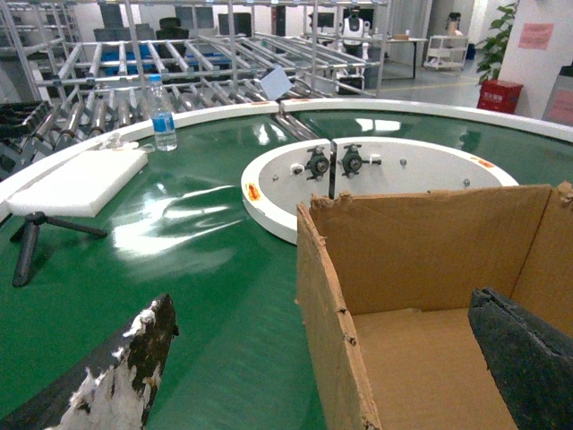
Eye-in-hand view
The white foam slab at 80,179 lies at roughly 83.9 centimetres from the camera.
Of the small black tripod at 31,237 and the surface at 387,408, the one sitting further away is the small black tripod at 31,237.
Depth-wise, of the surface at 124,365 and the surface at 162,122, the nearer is the surface at 124,365.
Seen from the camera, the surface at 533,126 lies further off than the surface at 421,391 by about 84.7 centimetres.
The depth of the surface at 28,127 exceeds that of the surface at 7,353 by 78.4 centimetres.
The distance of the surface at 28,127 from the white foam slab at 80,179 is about 64.0 centimetres.
